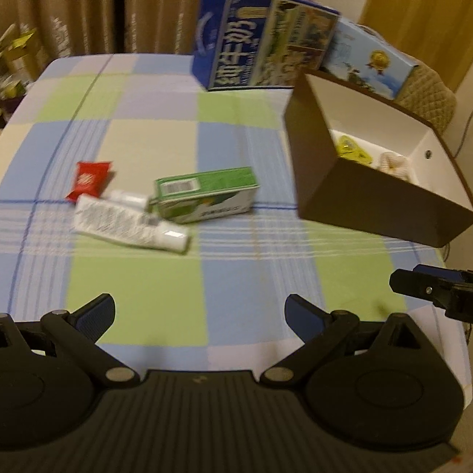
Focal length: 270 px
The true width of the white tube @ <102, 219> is 40 millimeters.
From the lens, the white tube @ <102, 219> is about 305 millimeters away.
